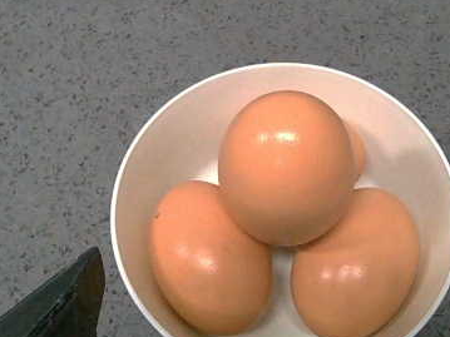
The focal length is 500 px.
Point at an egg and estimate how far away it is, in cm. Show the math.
Pixel: (354, 274)
Edges: (304, 323), (411, 216)
Size in the image = √((411 - 304)² + (323 - 216)²) = 151 px
Physical size ≈ 5.1 cm
Depth = focal length × physical size / size in the image = 500 × 5.1 / 151 = 16.9 cm
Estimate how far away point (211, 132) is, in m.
0.20
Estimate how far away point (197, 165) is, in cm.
20.1
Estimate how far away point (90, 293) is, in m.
0.09
